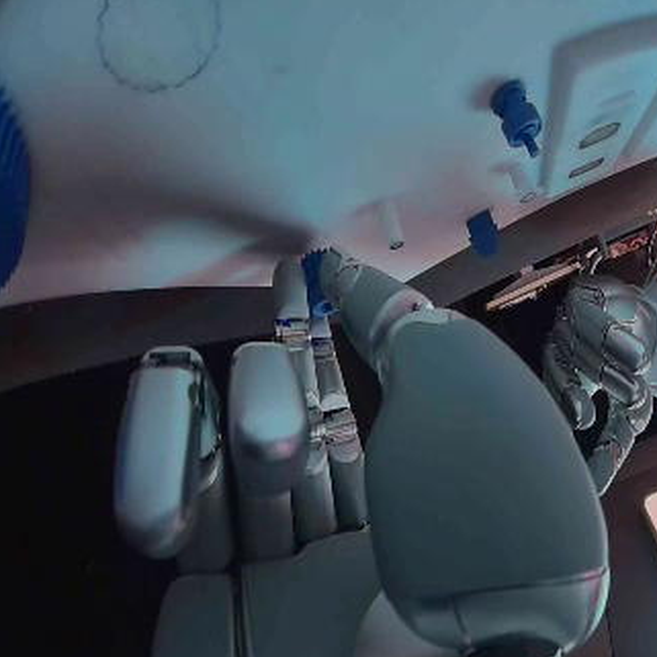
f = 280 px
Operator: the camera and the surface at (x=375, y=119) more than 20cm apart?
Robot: no
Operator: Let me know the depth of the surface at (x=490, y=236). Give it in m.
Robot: 0.16m
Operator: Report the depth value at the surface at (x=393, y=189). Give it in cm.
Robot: 12cm
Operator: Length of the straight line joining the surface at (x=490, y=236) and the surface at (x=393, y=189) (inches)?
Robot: 4in
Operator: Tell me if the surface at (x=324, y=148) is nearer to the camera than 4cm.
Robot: no
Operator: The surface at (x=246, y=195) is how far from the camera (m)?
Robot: 0.09m
